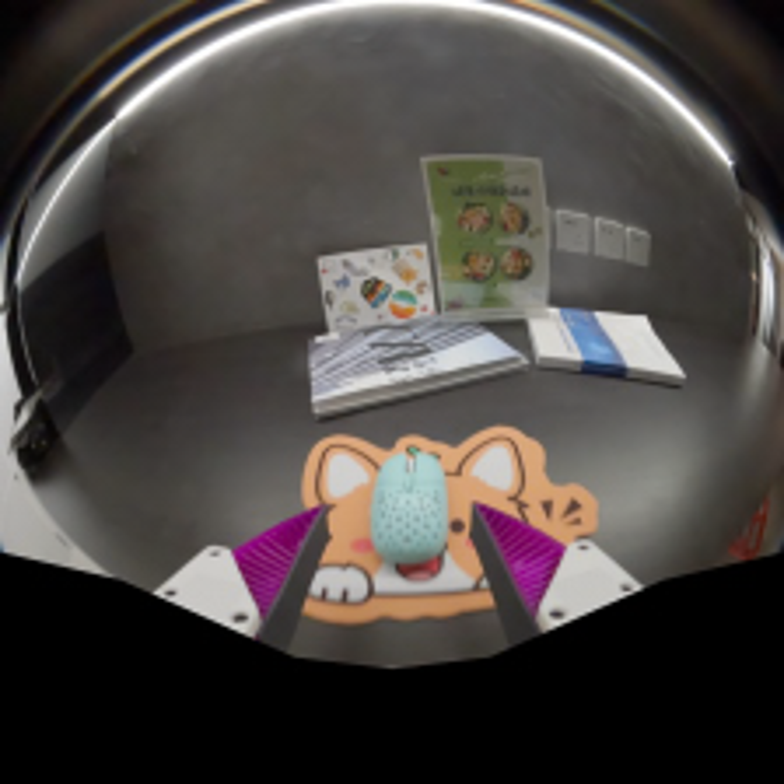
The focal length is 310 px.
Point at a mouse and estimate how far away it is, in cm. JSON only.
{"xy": [411, 512], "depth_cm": 20.1}
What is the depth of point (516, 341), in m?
0.491
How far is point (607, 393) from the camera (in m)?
0.348
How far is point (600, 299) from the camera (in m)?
0.566
